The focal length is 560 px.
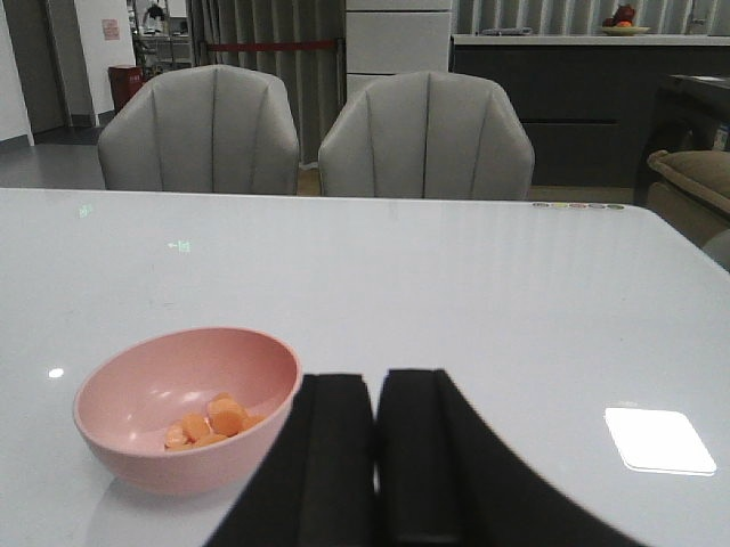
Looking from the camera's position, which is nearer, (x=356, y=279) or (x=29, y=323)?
(x=29, y=323)

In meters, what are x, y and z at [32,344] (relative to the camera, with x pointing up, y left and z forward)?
(-0.074, 0.290, 0.498)

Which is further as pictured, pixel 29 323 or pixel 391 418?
pixel 29 323

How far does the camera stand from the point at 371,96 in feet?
4.30

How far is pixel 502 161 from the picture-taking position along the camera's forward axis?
1.22 metres

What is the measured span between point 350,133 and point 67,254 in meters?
0.72

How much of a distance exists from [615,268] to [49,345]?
0.60 m

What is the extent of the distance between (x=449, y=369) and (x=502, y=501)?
40.2 centimetres

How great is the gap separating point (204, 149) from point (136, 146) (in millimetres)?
159

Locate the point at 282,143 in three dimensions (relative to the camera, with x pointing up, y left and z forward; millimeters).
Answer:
(271, 184, 1297)

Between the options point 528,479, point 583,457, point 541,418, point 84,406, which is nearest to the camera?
point 528,479

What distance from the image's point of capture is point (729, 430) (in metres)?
0.40

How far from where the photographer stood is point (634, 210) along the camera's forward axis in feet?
2.83

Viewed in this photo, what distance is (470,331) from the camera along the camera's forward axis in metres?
0.53

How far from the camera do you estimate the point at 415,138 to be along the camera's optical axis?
1.33 meters

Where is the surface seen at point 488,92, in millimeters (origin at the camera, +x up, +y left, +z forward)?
(379, -286, 1273)

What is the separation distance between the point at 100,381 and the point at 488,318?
0.35 m

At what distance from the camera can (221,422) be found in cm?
37.3

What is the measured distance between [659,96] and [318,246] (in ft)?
5.93

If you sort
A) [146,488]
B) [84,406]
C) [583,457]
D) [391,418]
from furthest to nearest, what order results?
[583,457], [84,406], [146,488], [391,418]

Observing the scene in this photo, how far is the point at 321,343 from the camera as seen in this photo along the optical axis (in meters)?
0.50

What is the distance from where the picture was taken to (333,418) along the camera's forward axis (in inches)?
3.79

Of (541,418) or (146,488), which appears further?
(541,418)
